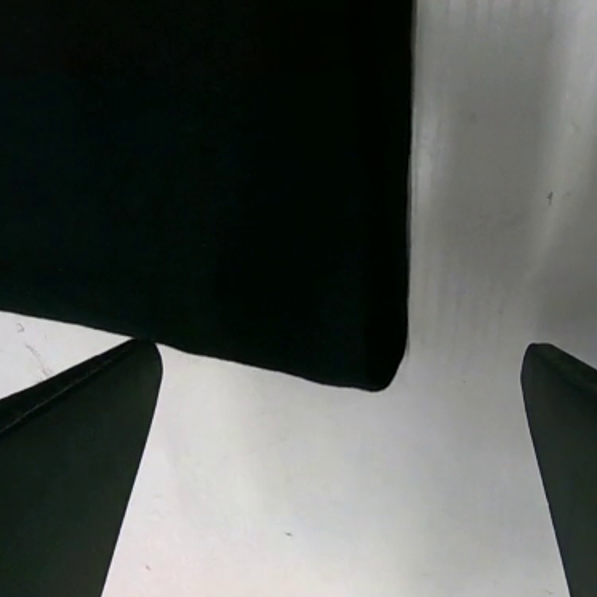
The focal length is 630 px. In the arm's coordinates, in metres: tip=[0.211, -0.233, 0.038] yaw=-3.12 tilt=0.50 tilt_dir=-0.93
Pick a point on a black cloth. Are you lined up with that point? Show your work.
Black cloth: pixel (136, 95)
Where the gripper would land: (365, 313)
Offset right in the picture ≈ -0.057 m
Offset up in the picture ≈ 0.054 m
Picture right, in the arm's axes = (cos(yaw), sin(yaw)) = (cos(-3.12), sin(-3.12)) = (-1.000, -0.022)
Picture up, in the arm's axes = (-sin(yaw), cos(yaw)) = (0.022, -1.000)
Move = offset right × picture right + offset up × picture up = -0.057 × (-1.000, -0.022) + 0.054 × (0.022, -1.000) = (0.058, -0.053) m
Goal = tip + move = (0.211, -0.233) + (0.058, -0.053) = (0.269, -0.286) m
Distance to move = √(0.058² + (-0.053)²) = 0.079 m
Lined up (within 0.02 m)? 0.079 ≥ 0.02, so no
